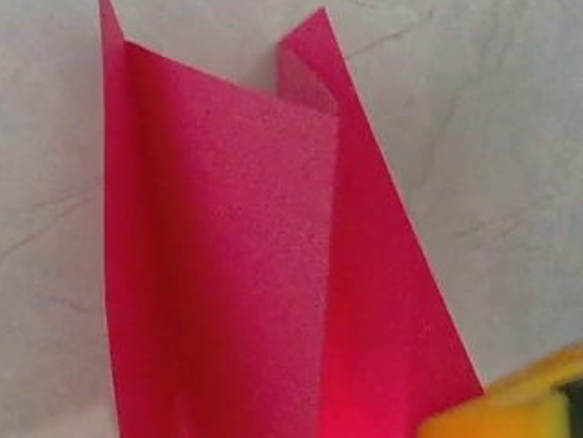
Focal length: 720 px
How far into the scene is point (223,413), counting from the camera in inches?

5.4

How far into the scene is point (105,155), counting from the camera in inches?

5.5

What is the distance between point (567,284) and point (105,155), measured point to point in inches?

4.7

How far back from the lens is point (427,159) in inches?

6.7

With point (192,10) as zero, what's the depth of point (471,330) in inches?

0.9

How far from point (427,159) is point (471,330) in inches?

1.7

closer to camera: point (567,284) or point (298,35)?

point (298,35)

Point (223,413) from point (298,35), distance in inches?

3.1

